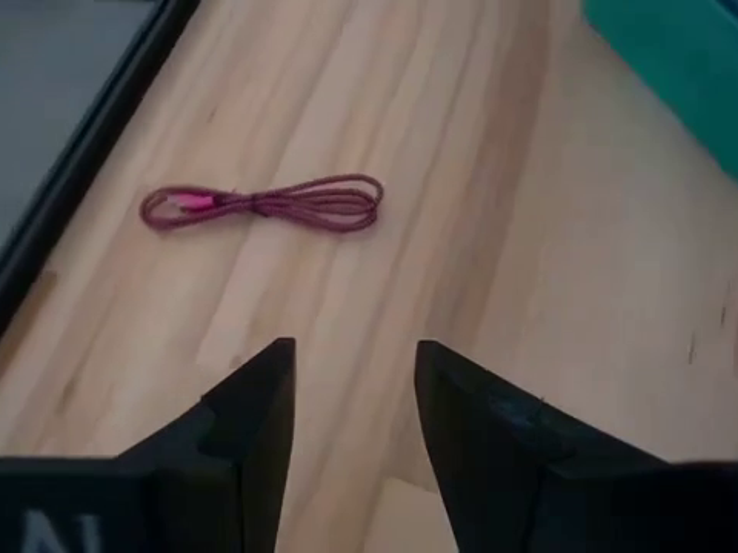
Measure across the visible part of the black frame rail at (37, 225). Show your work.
Real size ≈ 2.6 cm
Edge pixels: (23, 216), (58, 238)
Size in the image = √((58 - 23)² + (238 - 216)²) = 41 px
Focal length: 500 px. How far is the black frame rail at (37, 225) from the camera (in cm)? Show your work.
Depth = focal length × real size / size in the image = 500 × 2.6 / 41 = 31.7 cm
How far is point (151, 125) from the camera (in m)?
0.36
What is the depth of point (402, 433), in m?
0.24
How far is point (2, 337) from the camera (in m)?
0.31
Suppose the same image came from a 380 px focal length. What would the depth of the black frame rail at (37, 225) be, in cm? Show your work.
Depth = focal length × real size / size in the image = 380 × 2.6 / 41 = 24.1 cm
